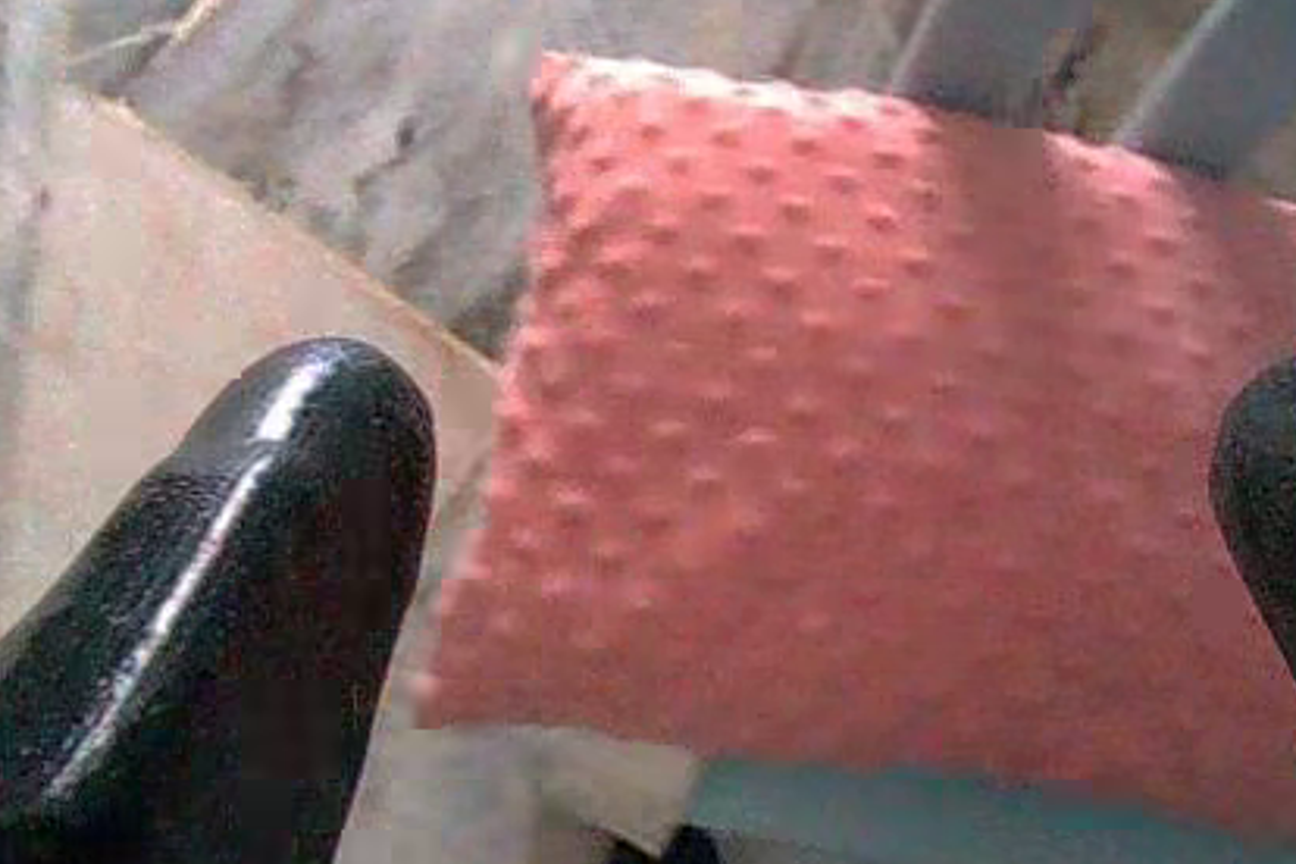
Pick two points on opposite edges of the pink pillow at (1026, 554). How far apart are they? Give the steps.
Real size ≈ 21.3 cm
Endpoints: (995, 778), (1083, 145)
Size in pixels = sqrt((1083 - 995)^2 + (778 - 145)^2) = 639 px
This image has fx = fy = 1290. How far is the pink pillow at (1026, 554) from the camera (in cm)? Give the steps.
Distance = focal length * real size / size in pixels = 1290 * 21.3 / 639 = 43.0 cm
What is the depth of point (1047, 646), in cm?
39.0
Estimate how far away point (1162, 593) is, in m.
0.39
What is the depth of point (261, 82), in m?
0.79
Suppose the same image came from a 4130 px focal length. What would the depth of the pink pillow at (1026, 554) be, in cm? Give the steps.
Distance = focal length * real size / size in pixels = 4130 * 21.3 / 639 = 137.7 cm
